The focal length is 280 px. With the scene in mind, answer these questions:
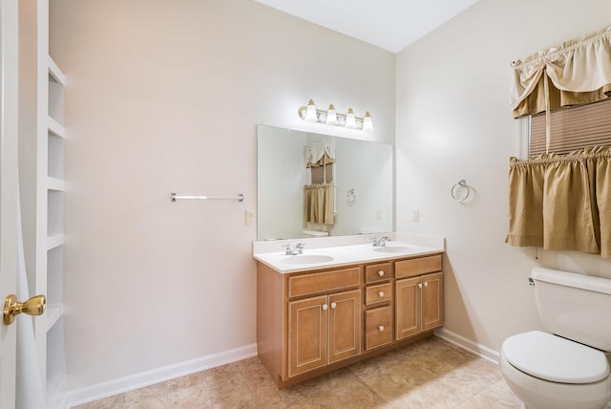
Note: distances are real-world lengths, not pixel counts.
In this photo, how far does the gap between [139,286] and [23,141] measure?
1.09m

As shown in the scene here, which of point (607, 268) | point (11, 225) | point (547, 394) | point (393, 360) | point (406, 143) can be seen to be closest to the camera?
point (11, 225)

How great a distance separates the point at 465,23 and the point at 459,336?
2624 millimetres

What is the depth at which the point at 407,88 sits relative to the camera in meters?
2.85

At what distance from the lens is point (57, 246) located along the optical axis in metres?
1.62

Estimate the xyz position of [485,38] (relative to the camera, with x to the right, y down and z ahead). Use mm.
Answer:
(1411, -1299, 2201)

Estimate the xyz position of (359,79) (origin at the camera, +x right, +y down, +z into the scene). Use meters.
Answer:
(0.53, -1.22, 2.74)

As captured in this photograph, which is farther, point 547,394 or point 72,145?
point 72,145

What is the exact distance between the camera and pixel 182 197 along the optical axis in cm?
196

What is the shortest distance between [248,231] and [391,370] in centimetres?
148

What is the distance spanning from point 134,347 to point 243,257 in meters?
0.90

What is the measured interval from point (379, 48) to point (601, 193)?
219 cm

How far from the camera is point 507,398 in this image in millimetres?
1731

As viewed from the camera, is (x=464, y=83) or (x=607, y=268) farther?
(x=464, y=83)

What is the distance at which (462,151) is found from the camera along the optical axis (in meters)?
2.35

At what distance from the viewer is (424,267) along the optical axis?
7.78 ft

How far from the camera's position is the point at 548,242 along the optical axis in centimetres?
175

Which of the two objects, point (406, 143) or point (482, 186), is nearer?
point (482, 186)

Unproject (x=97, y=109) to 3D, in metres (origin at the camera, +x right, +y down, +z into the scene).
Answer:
(-1.30, -0.59, 1.75)

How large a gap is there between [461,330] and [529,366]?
41.5 inches

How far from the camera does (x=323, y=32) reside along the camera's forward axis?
253cm

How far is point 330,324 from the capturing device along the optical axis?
1.89 meters

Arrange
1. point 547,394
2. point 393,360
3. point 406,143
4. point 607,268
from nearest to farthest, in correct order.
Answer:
point 547,394 → point 607,268 → point 393,360 → point 406,143
